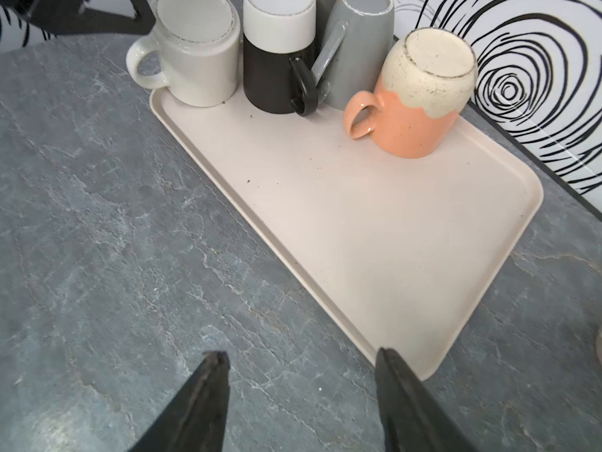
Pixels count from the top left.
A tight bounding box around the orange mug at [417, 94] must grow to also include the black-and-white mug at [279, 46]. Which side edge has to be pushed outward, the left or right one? left
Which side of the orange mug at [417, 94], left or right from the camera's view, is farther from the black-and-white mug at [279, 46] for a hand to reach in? right
